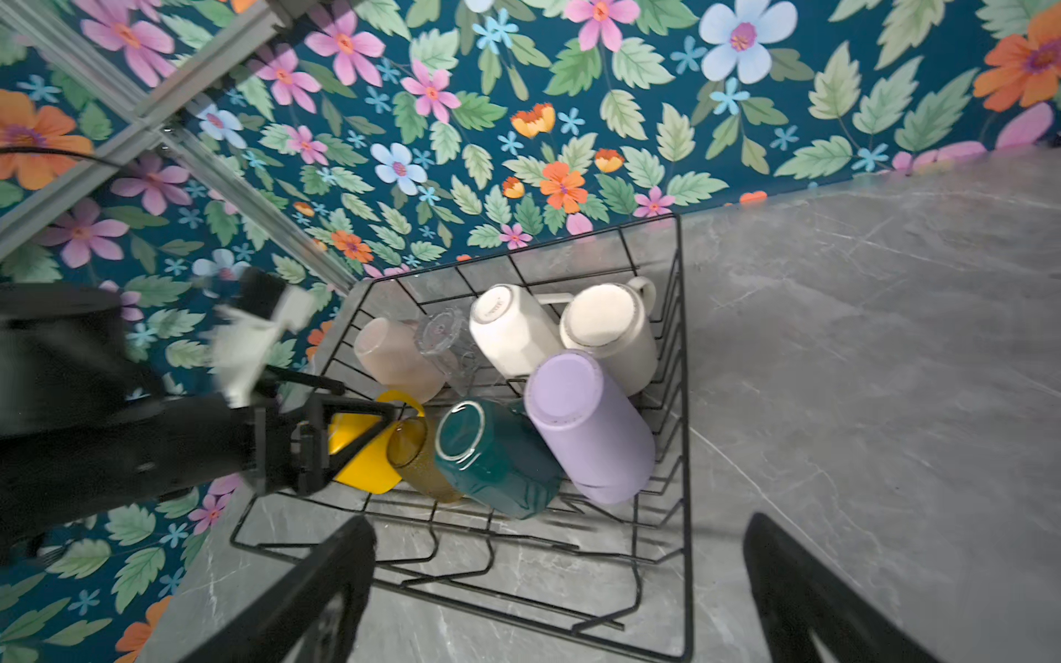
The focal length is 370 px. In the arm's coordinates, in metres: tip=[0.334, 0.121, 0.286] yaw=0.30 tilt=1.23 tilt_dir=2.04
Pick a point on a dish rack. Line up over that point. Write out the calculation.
Dish rack: at (598, 585)
Going straight down, the gripper lands at: (705, 629)
Gap right in the picture ≈ -0.081 m
Gap up in the picture ≈ 0.030 m
Picture right, in the arm's axes = (cos(yaw), sin(yaw)) = (cos(0.30), sin(0.30)) = (0.955, 0.296)
Picture up, in the arm's axes = (-sin(yaw), cos(yaw)) = (-0.296, 0.955)
Move = gap right × picture right + gap up × picture up = -0.081 × (0.955, 0.296) + 0.030 × (-0.296, 0.955) = (-0.086, 0.005) m
Goal = tip + move = (0.334, 0.121) + (-0.086, 0.005) = (0.248, 0.126) m
Distance to move = √((-0.086)² + 0.005²) = 0.086 m
Already lined up (within 0.02 m)? 0.086 ≥ 0.02, so no
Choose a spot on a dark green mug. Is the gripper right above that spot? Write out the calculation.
Dark green mug: at (495, 461)
Going straight down, the gripper lands at: (705, 629)
Gap right in the picture ≈ -0.118 m
Gap up in the picture ≈ 0.094 m
Picture right, in the arm's axes = (cos(yaw), sin(yaw)) = (cos(0.30), sin(0.30)) = (0.955, 0.296)
Picture up, in the arm's axes = (-sin(yaw), cos(yaw)) = (-0.296, 0.955)
Move = gap right × picture right + gap up × picture up = -0.118 × (0.955, 0.296) + 0.094 × (-0.296, 0.955) = (-0.141, 0.055) m
Goal = tip + move = (0.334, 0.121) + (-0.141, 0.055) = (0.193, 0.176) m
Distance to move = √((-0.141)² + 0.055²) = 0.151 m
Lined up (within 0.02 m)? 0.151 ≥ 0.02, so no
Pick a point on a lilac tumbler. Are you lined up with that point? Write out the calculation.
Lilac tumbler: at (594, 431)
Going straight down, the gripper lands at: (705, 629)
Gap right in the picture ≈ -0.029 m
Gap up in the picture ≈ 0.095 m
Picture right, in the arm's axes = (cos(yaw), sin(yaw)) = (cos(0.30), sin(0.30)) = (0.955, 0.296)
Picture up, in the arm's axes = (-sin(yaw), cos(yaw)) = (-0.296, 0.955)
Move = gap right × picture right + gap up × picture up = -0.029 × (0.955, 0.296) + 0.095 × (-0.296, 0.955) = (-0.056, 0.082) m
Goal = tip + move = (0.334, 0.121) + (-0.056, 0.082) = (0.278, 0.203) m
Distance to move = √((-0.056)² + 0.082²) = 0.099 m
Lined up (within 0.02 m)? 0.099 ≥ 0.02, so no
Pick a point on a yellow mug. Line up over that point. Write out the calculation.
Yellow mug: at (366, 473)
Going straight down, the gripper lands at: (705, 629)
Gap right in the picture ≈ -0.305 m
Gap up in the picture ≈ 0.127 m
Picture right, in the arm's axes = (cos(yaw), sin(yaw)) = (cos(0.30), sin(0.30)) = (0.955, 0.296)
Picture up, in the arm's axes = (-sin(yaw), cos(yaw)) = (-0.296, 0.955)
Move = gap right × picture right + gap up × picture up = -0.305 × (0.955, 0.296) + 0.127 × (-0.296, 0.955) = (-0.329, 0.031) m
Goal = tip + move = (0.334, 0.121) + (-0.329, 0.031) = (0.005, 0.152) m
Distance to move = √((-0.329)² + 0.031²) = 0.330 m
Already lined up (within 0.02 m)? 0.330 ≥ 0.02, so no
